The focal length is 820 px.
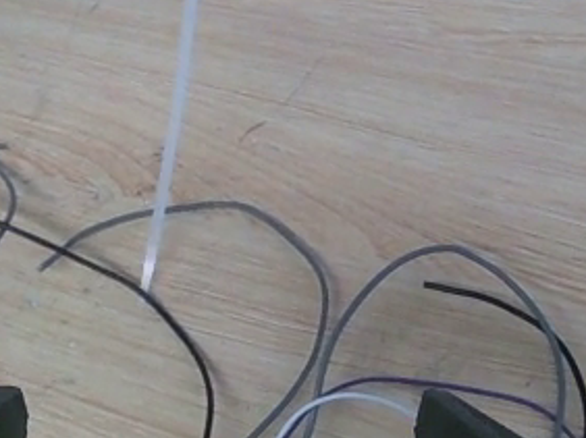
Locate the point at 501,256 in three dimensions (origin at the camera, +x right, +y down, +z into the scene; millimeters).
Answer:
(85, 16, 340)

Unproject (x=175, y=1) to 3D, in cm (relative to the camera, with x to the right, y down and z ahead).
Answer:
(-6.0, -11.0, 42.5)

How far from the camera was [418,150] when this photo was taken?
0.369 m

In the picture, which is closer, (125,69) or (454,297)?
(454,297)

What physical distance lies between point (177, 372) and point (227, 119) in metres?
0.125

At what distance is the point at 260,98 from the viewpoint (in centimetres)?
39.0

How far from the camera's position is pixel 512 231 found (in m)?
0.345

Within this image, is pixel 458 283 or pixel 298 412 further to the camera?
pixel 458 283

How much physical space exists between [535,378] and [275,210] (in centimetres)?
12.8

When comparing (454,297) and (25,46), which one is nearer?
(454,297)

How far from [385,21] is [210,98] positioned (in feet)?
0.302

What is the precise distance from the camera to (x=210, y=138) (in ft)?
1.250

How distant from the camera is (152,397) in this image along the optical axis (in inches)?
12.55

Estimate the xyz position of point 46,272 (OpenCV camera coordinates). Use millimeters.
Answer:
(-108, 24, 351)

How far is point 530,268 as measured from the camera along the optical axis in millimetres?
336

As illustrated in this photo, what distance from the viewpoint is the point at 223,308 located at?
1.105 feet

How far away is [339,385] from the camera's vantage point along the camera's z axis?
1.039 ft

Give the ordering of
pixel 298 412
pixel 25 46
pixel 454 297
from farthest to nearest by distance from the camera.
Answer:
1. pixel 25 46
2. pixel 454 297
3. pixel 298 412

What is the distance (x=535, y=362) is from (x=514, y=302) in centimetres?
2.6

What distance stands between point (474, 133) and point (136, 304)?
0.166m

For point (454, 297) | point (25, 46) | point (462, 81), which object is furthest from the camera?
point (25, 46)

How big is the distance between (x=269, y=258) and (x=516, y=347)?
0.349 ft

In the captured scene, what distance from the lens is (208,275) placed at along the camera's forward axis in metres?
0.345
